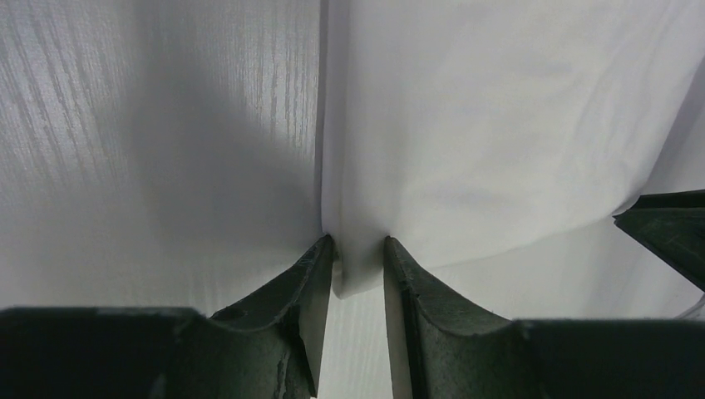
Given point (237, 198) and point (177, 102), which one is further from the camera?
point (237, 198)

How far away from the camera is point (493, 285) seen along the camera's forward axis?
0.225m

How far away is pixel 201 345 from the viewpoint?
3.4 centimetres

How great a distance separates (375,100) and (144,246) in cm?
9.0

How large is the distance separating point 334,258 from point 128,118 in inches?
3.38

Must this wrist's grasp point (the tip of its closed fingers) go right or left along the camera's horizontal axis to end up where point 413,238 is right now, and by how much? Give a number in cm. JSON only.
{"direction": "right", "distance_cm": 2.6}

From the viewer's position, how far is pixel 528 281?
0.245 metres

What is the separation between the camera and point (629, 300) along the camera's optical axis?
380 mm

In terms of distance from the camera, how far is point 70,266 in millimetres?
106

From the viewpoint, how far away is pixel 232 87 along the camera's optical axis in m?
0.106

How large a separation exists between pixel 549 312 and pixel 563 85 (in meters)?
0.199

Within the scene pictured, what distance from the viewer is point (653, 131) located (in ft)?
0.704

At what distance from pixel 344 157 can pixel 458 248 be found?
0.085 m

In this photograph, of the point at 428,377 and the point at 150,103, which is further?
the point at 150,103

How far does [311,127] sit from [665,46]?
0.200 meters

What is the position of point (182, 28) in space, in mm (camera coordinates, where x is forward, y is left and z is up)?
(95, 47, 46)

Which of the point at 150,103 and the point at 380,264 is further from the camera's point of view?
the point at 380,264

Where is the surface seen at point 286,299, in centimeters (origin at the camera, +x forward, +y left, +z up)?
(8.4, 1.7, -2.3)

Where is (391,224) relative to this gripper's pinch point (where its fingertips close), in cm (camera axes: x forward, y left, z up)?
(0.1, -1.5, 0.9)

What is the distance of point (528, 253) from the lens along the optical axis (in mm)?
228

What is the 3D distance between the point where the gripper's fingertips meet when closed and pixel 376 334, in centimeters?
6.8

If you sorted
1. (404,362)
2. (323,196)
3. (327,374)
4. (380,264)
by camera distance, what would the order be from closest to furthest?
1. (404,362)
2. (323,196)
3. (380,264)
4. (327,374)

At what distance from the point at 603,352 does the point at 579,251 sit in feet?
0.900

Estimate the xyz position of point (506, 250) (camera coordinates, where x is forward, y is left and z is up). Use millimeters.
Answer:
(209, -86, -28)

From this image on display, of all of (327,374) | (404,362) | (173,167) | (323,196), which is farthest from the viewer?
(327,374)

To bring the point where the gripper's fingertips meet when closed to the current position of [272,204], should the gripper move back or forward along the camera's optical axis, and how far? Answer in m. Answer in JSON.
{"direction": "back", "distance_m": 0.021}

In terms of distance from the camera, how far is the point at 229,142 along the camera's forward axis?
0.369ft
